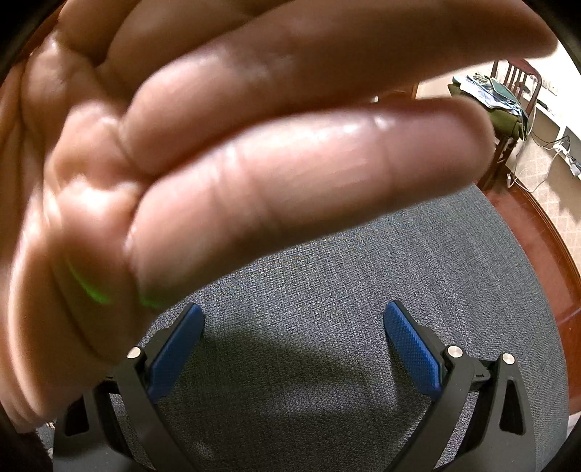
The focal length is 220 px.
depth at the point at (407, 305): 11.3 centimeters
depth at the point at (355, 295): 11.8 centimeters
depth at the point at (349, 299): 11.7 centimeters
